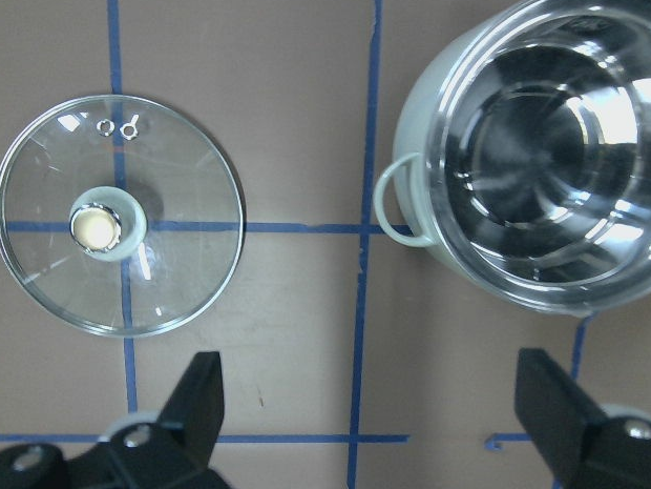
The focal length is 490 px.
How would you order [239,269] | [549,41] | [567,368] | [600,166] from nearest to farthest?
[549,41]
[600,166]
[239,269]
[567,368]

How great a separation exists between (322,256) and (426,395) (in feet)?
0.63

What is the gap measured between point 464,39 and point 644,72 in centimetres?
14.4

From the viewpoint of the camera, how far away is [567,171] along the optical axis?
0.44 meters

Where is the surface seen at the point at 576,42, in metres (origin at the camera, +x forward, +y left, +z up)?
(0.379, -0.196, 0.158)

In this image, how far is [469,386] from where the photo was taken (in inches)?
20.88

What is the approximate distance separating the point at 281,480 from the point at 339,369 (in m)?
0.15

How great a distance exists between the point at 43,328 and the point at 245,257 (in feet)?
0.72

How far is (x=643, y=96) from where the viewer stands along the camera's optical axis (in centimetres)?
39.0

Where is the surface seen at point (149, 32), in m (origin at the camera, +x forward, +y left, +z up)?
(0.447, 0.160, 0.193)

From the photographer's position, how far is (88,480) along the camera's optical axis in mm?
95

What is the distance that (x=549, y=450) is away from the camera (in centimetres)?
12.2

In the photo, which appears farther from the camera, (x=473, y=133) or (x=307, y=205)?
(x=307, y=205)

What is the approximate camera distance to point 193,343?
51.1cm

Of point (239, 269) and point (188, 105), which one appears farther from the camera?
point (239, 269)

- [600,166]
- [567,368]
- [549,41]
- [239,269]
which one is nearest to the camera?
[549,41]

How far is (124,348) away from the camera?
51.1 centimetres

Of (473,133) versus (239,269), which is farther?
(239,269)

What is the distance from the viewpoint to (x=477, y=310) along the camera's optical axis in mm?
512

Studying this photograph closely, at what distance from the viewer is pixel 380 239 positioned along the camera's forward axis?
494mm

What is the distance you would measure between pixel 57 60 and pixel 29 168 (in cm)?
10.4

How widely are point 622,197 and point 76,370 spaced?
0.55m

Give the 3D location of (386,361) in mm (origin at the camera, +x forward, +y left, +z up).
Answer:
(521, -65, -124)
